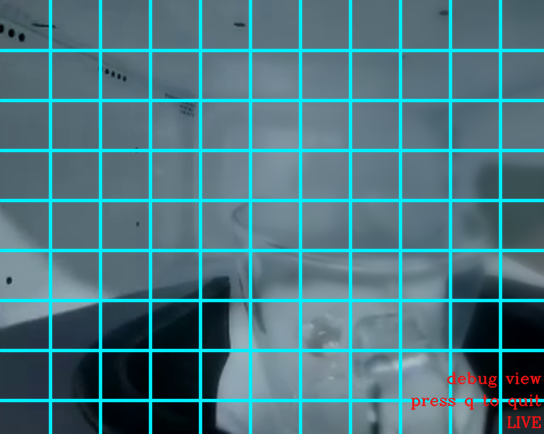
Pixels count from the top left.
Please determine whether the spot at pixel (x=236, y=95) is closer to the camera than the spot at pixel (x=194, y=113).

Yes.

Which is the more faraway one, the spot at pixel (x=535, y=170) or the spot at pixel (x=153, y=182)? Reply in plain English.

The more distant is the spot at pixel (x=153, y=182).

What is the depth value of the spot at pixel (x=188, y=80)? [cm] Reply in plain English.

Somewhere near 15.3 centimetres.

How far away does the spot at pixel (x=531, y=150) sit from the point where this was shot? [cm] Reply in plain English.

The spot at pixel (x=531, y=150) sits about 11.0 centimetres away.

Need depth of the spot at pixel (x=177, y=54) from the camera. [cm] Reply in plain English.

I'd say 12.1 centimetres.

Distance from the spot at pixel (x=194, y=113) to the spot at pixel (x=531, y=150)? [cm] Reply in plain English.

Straight line: 32.0 centimetres.

